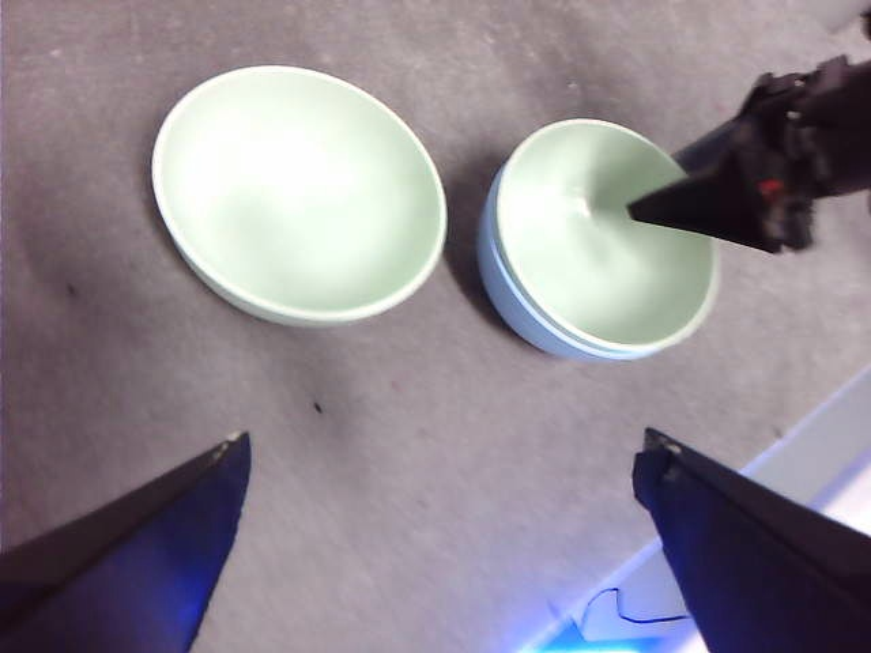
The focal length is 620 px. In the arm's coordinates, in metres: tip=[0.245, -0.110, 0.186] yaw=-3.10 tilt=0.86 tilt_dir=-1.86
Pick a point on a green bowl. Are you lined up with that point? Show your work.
Green bowl: pixel (301, 196)
Spot straight below the gripper: (308, 546)
Offset right in the picture ≈ -0.022 m
Offset up in the picture ≈ 0.182 m
Picture right, in the arm's axes = (cos(yaw), sin(yaw)) = (cos(-3.10), sin(-3.10)) = (-0.999, -0.042)
Picture up, in the arm's axes = (-sin(yaw), cos(yaw)) = (0.042, -0.999)
Move = offset right × picture right + offset up × picture up = -0.022 × (-0.999, -0.042) + 0.182 × (0.042, -0.999) = (0.030, -0.181) m
Goal = tip + move = (0.245, -0.110) + (0.030, -0.181) = (0.275, -0.291) m
Distance to move = √(0.030² + (-0.181)²) = 0.183 m
Lined up (within 0.02 m)? 0.183 ≥ 0.02, so no
